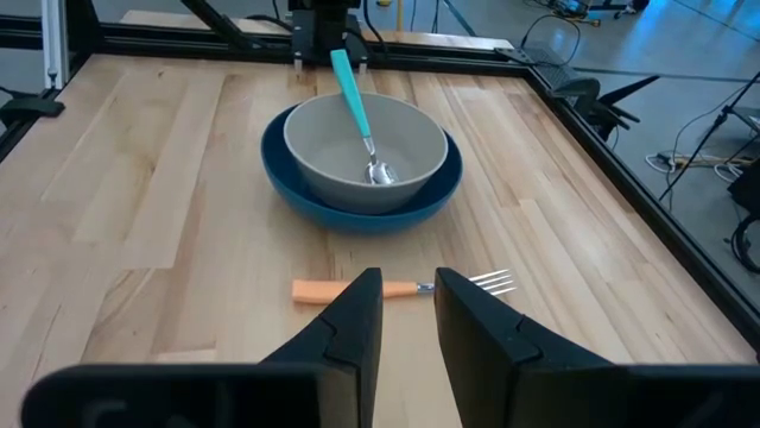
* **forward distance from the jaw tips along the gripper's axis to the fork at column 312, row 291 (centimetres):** 19
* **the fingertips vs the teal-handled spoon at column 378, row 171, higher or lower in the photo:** lower
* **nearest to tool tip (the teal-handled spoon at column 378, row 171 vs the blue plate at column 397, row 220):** blue plate
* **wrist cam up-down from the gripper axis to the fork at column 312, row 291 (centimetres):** down: 12
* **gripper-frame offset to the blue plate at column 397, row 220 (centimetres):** right: 1, then down: 7, then forward: 24
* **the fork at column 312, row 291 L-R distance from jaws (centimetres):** left: 7
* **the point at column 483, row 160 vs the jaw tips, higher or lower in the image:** higher
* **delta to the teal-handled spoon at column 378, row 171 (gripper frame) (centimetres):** left: 1, then down: 5, then forward: 35
